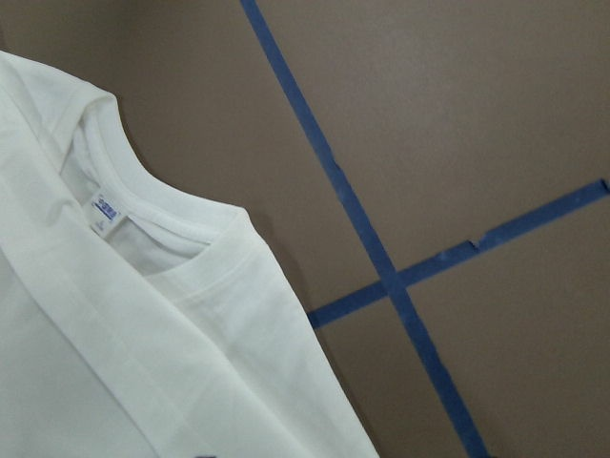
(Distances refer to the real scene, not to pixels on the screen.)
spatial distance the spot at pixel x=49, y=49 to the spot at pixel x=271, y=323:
293 mm.
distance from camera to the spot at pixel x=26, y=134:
331 mm.
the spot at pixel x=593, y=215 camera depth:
230 mm.
